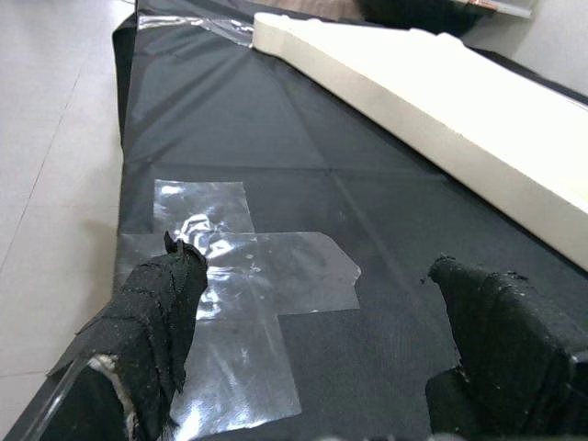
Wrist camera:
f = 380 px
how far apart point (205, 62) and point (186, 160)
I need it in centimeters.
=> ~19.8 cm.
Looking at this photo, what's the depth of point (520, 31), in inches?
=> ~33.8 in.
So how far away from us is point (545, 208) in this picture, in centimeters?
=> ~27.7 cm.
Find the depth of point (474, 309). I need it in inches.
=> ~3.3 in.
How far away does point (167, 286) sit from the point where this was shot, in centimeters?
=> ~7.7 cm.
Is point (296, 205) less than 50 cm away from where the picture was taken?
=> Yes.
